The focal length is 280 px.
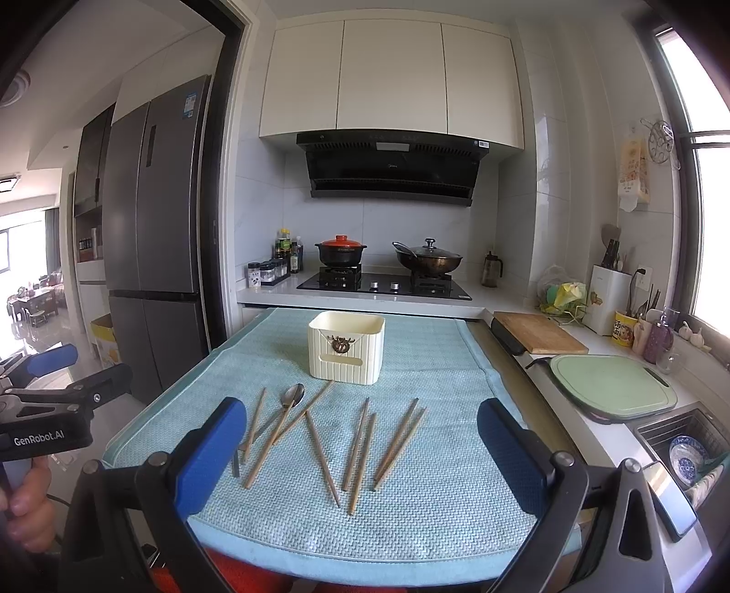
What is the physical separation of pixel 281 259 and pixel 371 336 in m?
1.010

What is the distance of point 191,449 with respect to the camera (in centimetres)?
7.4

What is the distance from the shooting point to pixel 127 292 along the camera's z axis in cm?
115.0

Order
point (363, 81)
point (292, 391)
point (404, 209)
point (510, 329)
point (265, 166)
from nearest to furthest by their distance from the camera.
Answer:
point (292, 391)
point (510, 329)
point (363, 81)
point (265, 166)
point (404, 209)

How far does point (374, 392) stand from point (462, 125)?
1165mm

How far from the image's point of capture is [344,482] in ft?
1.152

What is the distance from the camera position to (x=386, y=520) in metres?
0.290

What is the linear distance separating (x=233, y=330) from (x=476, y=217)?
4.599 feet

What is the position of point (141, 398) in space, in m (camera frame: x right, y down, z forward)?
(-1.468, 0.559, 1.393)

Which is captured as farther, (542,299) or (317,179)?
(317,179)

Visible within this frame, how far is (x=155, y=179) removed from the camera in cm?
94.1

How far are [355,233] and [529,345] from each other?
117.3 centimetres

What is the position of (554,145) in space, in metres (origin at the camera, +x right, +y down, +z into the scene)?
(0.850, -0.746, 0.835)

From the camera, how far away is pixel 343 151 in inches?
48.07

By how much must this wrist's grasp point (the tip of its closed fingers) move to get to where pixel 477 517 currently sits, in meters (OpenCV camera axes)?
(0.156, 0.236, 0.152)

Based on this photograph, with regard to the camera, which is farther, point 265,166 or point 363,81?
point 265,166

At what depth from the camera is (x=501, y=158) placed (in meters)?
1.198

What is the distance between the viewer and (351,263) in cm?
131.2

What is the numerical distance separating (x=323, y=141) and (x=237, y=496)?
4.253 ft

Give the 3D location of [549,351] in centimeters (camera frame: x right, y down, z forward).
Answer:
(48.9, 9.2, 60.5)

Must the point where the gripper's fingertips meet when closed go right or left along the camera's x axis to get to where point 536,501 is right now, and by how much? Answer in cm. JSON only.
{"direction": "right", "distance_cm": 5.2}

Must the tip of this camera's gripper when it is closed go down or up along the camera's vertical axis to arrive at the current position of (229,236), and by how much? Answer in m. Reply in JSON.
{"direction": "up", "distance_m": 0.356}

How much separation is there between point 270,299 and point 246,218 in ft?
1.295

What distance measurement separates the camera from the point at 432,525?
277 mm

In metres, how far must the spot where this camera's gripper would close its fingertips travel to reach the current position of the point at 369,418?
0.405

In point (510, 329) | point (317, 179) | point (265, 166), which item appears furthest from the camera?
point (317, 179)
